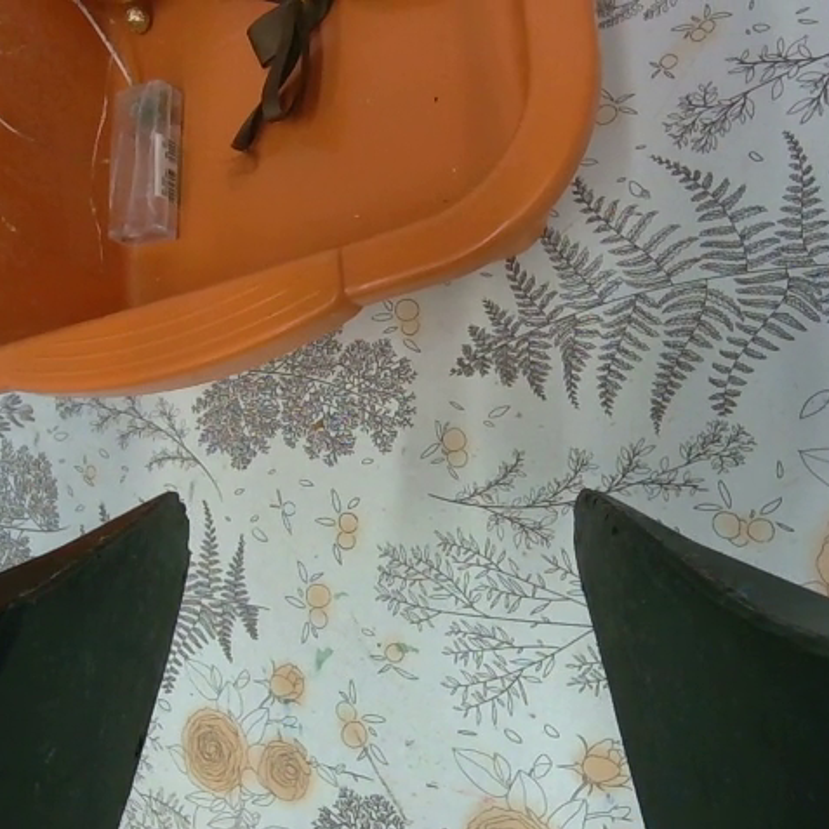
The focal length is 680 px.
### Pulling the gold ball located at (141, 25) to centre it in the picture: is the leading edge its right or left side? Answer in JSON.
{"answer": "right"}

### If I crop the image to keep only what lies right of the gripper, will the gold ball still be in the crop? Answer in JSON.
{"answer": "no"}

